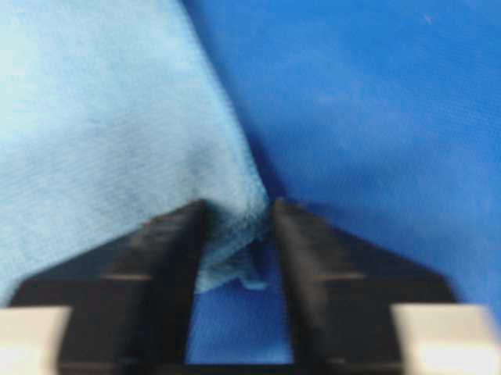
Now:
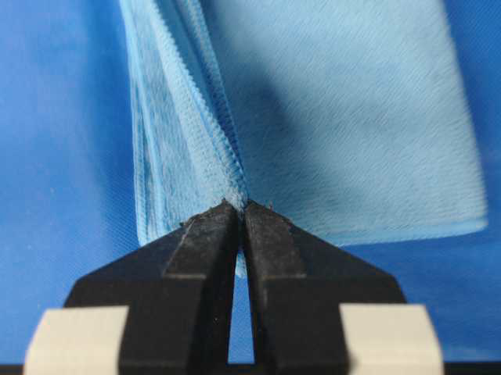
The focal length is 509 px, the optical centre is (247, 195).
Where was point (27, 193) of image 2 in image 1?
out of view
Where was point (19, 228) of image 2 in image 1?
out of view
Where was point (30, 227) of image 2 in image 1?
out of view
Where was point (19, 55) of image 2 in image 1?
out of view
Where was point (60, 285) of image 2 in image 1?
out of view
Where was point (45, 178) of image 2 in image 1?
out of view
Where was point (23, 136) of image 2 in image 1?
out of view
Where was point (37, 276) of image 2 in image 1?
out of view
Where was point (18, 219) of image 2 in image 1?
out of view
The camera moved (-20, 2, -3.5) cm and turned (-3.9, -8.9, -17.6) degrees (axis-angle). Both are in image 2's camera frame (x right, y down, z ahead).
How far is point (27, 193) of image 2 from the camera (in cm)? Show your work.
Same point in image 1: out of view, so can't triangulate
Estimated depth ~ 22.5 cm
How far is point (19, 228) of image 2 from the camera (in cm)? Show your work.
Same point in image 1: out of view, so can't triangulate
Estimated depth ~ 22.5 cm
